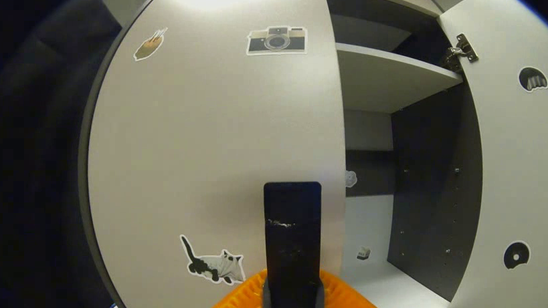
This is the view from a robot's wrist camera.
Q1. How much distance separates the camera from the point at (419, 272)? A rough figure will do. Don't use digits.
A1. twelve inches

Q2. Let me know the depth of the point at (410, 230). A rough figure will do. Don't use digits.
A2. fourteen inches

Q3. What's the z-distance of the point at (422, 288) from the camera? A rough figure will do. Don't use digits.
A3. ten inches

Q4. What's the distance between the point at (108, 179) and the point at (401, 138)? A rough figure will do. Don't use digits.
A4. twenty inches

